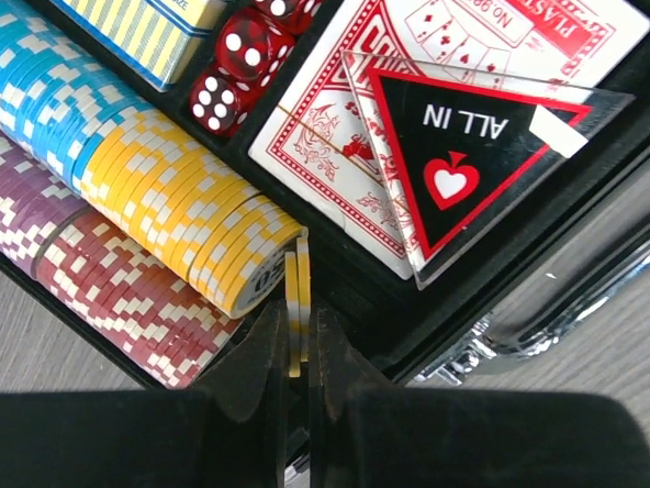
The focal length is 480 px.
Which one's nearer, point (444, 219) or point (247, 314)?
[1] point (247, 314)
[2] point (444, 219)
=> 2
